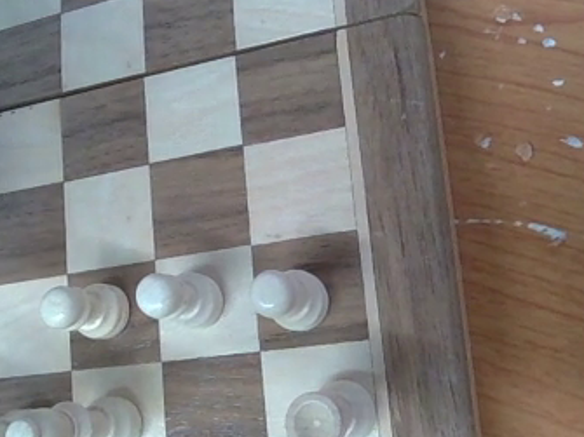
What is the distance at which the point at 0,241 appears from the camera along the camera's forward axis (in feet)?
0.724

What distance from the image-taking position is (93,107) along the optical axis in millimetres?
219

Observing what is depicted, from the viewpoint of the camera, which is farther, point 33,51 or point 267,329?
point 33,51

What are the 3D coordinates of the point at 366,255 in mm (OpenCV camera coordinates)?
(20, 10, 182)

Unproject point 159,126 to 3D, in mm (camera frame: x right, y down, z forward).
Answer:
(-40, -28, 210)

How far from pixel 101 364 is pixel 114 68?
0.092 m

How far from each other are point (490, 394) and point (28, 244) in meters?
0.148

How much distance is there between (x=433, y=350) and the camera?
172 millimetres

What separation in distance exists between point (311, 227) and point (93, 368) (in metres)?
0.078

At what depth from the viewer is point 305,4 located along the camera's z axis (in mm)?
202

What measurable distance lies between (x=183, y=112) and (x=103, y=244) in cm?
4.7

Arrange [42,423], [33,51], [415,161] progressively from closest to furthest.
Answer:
[42,423] < [415,161] < [33,51]

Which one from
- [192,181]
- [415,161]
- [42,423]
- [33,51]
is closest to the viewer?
[42,423]

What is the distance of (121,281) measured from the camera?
204mm

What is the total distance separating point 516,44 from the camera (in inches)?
8.10

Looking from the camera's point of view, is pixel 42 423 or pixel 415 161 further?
pixel 415 161

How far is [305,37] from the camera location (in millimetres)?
200

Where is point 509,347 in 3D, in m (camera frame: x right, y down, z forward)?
(0.061, 0.036, 0.189)

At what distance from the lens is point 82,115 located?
8.64 inches

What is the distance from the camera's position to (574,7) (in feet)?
0.664

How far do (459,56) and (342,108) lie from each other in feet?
0.150

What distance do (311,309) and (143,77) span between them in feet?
0.308
